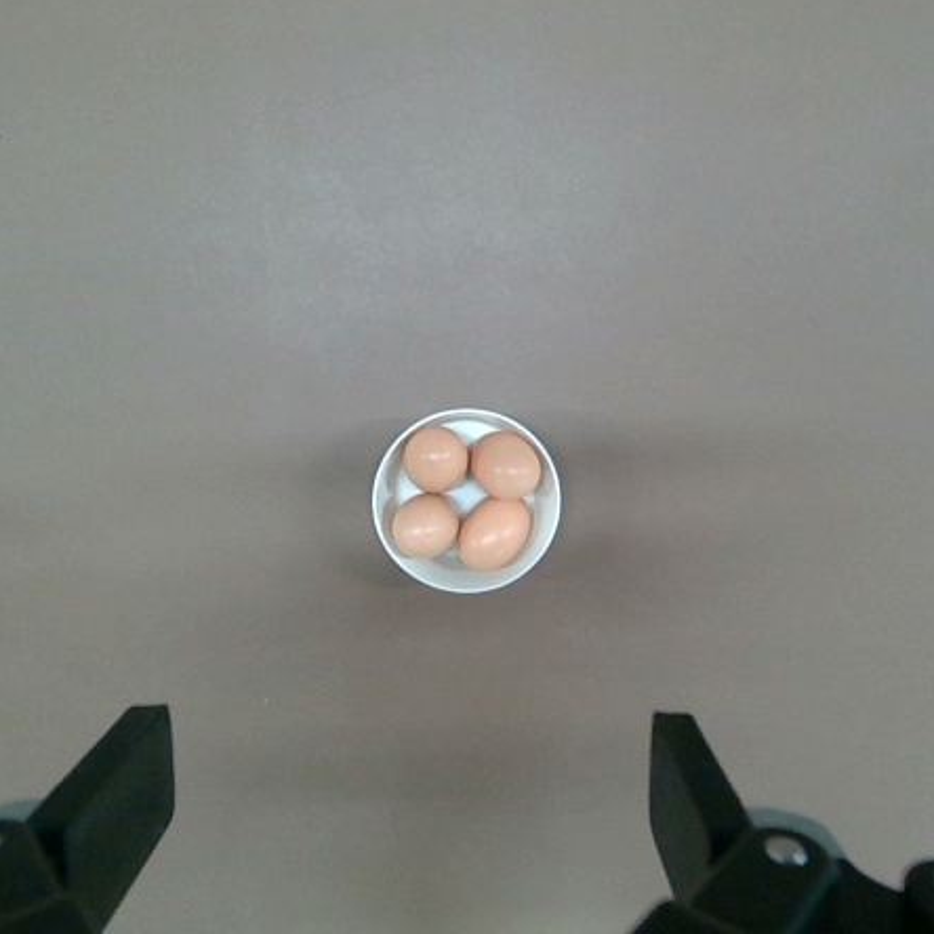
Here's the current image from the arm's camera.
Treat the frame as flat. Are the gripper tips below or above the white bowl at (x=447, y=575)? below
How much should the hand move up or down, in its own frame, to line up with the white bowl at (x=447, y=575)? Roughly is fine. down by 7cm
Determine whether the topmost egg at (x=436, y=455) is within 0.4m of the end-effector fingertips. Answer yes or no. yes
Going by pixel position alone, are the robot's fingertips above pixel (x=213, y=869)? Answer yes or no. yes
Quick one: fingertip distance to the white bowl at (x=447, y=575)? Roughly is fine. 37cm
